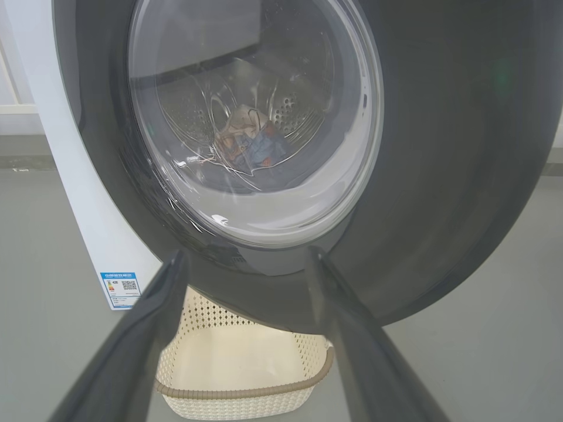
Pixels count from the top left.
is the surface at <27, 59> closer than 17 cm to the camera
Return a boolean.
false
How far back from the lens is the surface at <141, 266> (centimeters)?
~51.8 cm
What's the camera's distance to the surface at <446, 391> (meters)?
~0.524 m
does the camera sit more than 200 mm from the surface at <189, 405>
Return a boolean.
true
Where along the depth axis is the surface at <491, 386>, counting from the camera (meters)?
~0.539 m
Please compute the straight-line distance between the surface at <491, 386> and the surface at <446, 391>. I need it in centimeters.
~9.3 cm
